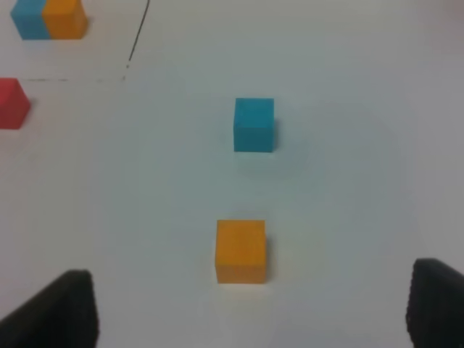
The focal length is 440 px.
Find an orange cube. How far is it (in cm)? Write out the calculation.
Position in the image: (241, 250)
Edge pixels: (241, 220), (241, 283)
Span in the image = 283 - 220 = 63 px
Actual span ≈ 4.7 cm
Distance = focal length · actual span / span in the image = 440 · 4.7 / 63 = 32.8 cm
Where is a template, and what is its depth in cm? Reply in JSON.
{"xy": [51, 17], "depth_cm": 48.2}
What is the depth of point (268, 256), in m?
0.350
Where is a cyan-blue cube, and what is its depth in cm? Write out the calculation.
Position in the image: (254, 125)
Edge pixels: (254, 98), (254, 151)
Span in the image = 151 - 98 = 53 px
Actual span ≈ 4.9 cm
Distance = focal length · actual span / span in the image = 440 · 4.9 / 53 = 40.7 cm
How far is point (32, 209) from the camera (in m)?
0.371
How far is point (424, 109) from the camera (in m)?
0.452
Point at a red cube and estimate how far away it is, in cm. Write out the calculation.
Position in the image: (13, 104)
Edge pixels: (15, 78), (15, 129)
Span in the image = 129 - 78 = 51 px
Actual span ≈ 4.7 cm
Distance = focal length · actual span / span in the image = 440 · 4.7 / 51 = 40.5 cm
